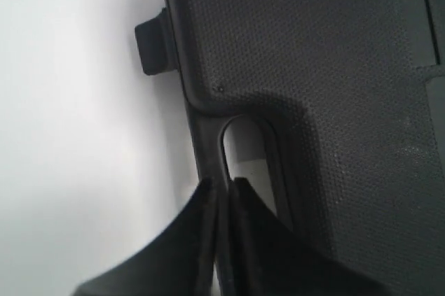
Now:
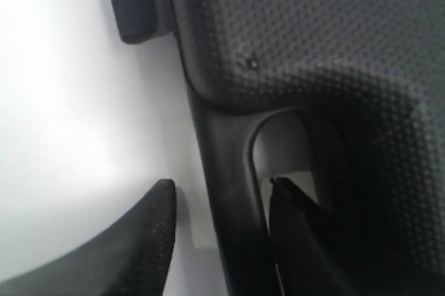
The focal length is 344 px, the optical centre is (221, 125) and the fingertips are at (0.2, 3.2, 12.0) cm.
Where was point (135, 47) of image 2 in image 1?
[152, 77]
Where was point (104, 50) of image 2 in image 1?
[130, 79]
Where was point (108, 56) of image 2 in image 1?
[133, 83]
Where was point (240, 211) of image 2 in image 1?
[214, 173]
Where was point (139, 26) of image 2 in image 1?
[155, 64]
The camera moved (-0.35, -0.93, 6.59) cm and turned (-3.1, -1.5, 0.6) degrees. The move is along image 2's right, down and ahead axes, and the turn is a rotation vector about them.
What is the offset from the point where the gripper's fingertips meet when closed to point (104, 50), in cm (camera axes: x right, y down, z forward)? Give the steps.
Same point in image 1: (130, 79)
Lens distortion: small
Without the rotation = (130, 79) rotated by (3.1, 1.5, -0.6) degrees = (138, 61)
Disparity in x = 138 − 104 = 34 px
Pixels from centre = 138 − 221 = -83 px
Depth = (focal length × move right − pixels from centre × move ahead) ÷ disparity = (344 × (-0.35) − (-83) × 6.59) ÷ 34 = (-120.4 − (-546.97)) ÷ 34 = 426.57 ÷ 34 = 12.5 cm
Right of the camera = (x − centre x) × depth ÷ focal length = (104 − 221) × 12.5 ÷ 344 = -4.3 cm
Down from the camera = (y − centre y) × depth ÷ focal length = (50 − 125) × 12.5 ÷ 344 = -2.7 cm
From the fingertips = (right, down, depth) − fingertips = (-4.3, -2.7, 12.5) − (0.2, 3.2, 12.0) = (-4.5, -5.9, 0.5) cm
Would closing now pinch that exact spot? no
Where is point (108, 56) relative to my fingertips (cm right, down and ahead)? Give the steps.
Same point in image 1: (133, 83)
Lens distortion: small
Without the rotation = (133, 83) rotated by (3.1, 1.5, -0.6) degrees = (141, 65)
Disparity in x = 141 − 108 = 33 px
Pixels from centre = 141 − 221 = -80 px
Depth = (focal length × move right − pixels from centre × move ahead) ÷ disparity = (344 × (-0.35) − (-80) × 6.59) ÷ 33 = (-120.4 − (-527.2)) ÷ 33 = 406.8 ÷ 33 = 12.3 cm
Right of the camera = (x − centre x) × depth ÷ focal length = (108 − 221) × 12.3 ÷ 344 = -4.0 cm
Down from the camera = (y − centre y) × depth ÷ focal length = (56 − 125) × 12.3 ÷ 344 = -2.5 cm
From the fingertips = (right, down, depth) − fingertips = (-4.0, -2.5, 12.3) − (0.2, 3.2, 12.0) = (-4.2, -5.7, 0.3) cm
Would closing now pinch that exact spot? no
